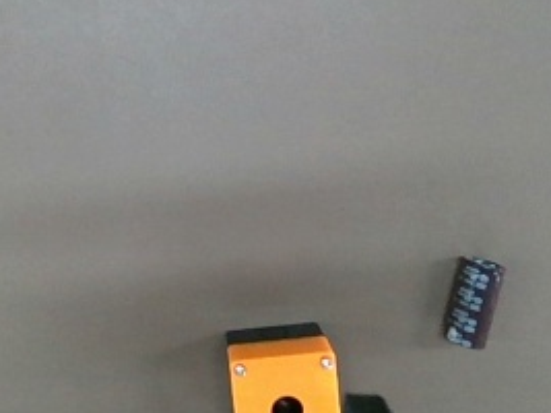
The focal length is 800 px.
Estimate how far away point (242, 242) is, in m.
0.596
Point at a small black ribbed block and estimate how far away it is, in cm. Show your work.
Pixel: (477, 300)
Endpoints: (461, 345), (483, 259)
Size in the image = sqrt((483 - 461)^2 + (345 - 259)^2) = 89 px
Physical size: about 6.4 cm
Depth = focal length * physical size / size in the image = 800 * 6.4 / 89 = 57.5 cm
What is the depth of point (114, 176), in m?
0.594
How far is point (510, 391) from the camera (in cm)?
60.2
